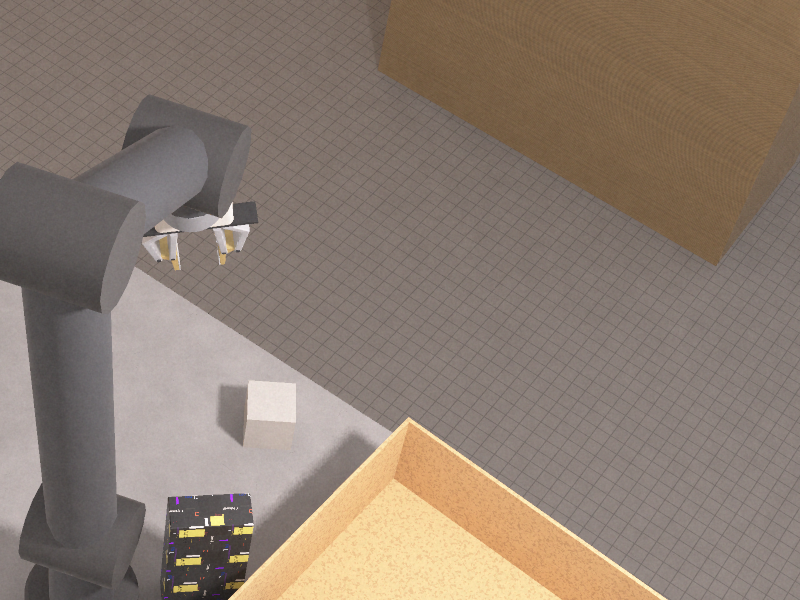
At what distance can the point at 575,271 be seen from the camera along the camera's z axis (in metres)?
3.498

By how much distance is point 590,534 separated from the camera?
3085 millimetres

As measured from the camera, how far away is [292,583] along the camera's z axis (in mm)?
1889

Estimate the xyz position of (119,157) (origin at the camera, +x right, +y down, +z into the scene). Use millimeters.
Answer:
(-238, -121, 1422)

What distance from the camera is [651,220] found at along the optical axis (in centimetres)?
359.1

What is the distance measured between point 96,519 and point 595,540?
5.267ft

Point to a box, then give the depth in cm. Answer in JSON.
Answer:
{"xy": [206, 546], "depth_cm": 175.0}

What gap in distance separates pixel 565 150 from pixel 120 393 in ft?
5.863

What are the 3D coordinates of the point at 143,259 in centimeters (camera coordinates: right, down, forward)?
(-51.0, -8.1, 333.7)

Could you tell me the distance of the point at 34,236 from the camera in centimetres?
125.2

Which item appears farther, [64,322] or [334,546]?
[334,546]

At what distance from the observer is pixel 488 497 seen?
190.3cm

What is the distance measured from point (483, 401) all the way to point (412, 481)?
4.170 ft

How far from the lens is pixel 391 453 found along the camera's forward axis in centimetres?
192.7

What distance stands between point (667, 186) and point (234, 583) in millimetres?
1922

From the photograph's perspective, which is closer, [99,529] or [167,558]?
[99,529]

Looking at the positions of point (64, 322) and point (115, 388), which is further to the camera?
point (115, 388)

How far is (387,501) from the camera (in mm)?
1979
